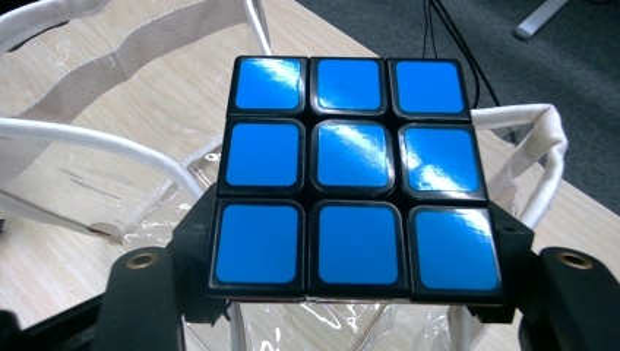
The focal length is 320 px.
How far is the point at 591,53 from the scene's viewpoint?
1.376 meters

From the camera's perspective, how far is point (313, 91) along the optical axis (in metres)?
0.077

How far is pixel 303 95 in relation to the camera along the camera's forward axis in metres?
0.077

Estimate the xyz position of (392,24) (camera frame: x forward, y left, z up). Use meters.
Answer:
(1.374, -0.361, 0.656)

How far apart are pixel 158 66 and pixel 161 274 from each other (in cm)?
39.3

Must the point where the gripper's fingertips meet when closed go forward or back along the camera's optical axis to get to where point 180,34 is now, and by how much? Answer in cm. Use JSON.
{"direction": "forward", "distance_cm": 8.8}

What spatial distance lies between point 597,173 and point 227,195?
1.496 metres

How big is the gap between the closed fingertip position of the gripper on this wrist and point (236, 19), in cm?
15.3

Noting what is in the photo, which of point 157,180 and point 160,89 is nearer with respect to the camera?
point 157,180

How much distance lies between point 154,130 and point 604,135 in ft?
5.100

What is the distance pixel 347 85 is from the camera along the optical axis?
0.256 feet

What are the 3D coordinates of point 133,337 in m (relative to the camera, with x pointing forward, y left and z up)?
(0.049, 0.027, -0.025)

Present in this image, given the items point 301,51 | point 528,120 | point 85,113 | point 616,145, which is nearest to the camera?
point 528,120

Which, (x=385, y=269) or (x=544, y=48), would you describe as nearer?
(x=385, y=269)

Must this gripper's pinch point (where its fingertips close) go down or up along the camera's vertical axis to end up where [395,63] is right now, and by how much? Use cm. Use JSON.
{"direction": "up", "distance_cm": 3.5}

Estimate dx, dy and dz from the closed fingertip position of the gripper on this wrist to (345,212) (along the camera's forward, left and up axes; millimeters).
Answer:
(-46, 1, -1)

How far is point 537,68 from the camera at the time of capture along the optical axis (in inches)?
52.00

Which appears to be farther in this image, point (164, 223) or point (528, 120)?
point (164, 223)

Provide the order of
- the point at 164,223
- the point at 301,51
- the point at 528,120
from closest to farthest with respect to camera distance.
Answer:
the point at 528,120, the point at 164,223, the point at 301,51

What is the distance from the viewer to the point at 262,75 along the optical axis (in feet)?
0.259

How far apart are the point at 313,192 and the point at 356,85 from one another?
2.9 cm

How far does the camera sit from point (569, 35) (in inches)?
55.61

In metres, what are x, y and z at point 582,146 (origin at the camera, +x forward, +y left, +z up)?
(1.174, -1.017, 0.105)

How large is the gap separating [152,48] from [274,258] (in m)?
0.189

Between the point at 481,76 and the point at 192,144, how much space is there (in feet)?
4.276

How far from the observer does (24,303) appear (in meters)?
0.274

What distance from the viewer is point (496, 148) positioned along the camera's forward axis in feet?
1.215
